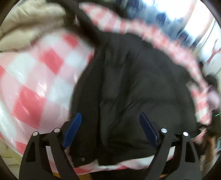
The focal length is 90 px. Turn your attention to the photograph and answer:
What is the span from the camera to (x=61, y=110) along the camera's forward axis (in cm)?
15.0

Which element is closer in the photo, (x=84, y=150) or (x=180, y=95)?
(x=84, y=150)

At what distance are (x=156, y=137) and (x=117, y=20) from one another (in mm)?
896

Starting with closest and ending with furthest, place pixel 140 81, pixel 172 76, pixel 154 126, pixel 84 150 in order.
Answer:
pixel 154 126 → pixel 84 150 → pixel 140 81 → pixel 172 76

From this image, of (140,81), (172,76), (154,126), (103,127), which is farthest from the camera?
(172,76)

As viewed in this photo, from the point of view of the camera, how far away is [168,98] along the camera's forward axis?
21.6 cm

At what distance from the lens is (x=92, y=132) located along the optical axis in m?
0.156

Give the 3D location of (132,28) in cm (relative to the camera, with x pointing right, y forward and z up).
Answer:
(21.4, 62.6, 59.9)

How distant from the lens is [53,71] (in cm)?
16.3

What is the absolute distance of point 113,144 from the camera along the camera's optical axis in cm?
15.1

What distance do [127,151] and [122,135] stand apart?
0.042 meters

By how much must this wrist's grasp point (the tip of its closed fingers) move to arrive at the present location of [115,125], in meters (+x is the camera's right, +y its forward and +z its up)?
(0.011, 0.037, -0.038)

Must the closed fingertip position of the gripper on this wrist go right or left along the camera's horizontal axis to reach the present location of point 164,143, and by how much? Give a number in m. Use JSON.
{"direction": "right", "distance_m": 0.046}

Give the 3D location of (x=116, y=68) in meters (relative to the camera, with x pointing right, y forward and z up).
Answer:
(0.018, 0.222, 0.061)

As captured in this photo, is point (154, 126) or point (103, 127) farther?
point (103, 127)

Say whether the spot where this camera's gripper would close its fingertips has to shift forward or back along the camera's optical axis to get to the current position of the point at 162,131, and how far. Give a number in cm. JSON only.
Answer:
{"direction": "back", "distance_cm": 6.6}

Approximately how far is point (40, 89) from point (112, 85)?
16.3 centimetres

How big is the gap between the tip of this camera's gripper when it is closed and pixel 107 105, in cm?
5.5

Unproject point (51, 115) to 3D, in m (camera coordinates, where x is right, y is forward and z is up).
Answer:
(-0.117, 0.135, -0.049)

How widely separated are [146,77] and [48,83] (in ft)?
0.806

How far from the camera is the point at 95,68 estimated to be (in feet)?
0.697

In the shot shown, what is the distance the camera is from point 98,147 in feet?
0.496

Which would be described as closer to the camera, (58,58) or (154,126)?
(154,126)

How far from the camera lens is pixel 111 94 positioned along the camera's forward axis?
195 mm

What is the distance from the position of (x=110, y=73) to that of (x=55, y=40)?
187mm

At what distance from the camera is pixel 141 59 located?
25.5cm

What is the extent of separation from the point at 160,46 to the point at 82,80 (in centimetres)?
83.5
